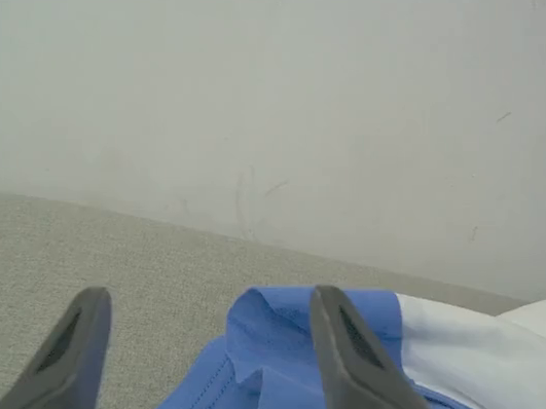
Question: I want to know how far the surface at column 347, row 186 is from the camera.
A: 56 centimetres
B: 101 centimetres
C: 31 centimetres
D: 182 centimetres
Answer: A

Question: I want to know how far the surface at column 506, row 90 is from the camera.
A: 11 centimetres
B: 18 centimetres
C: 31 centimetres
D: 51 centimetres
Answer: D

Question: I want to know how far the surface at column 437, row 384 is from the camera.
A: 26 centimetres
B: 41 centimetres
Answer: A

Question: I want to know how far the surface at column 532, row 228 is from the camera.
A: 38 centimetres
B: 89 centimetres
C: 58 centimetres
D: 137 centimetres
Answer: C

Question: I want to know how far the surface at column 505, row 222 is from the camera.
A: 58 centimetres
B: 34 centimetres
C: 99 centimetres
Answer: A

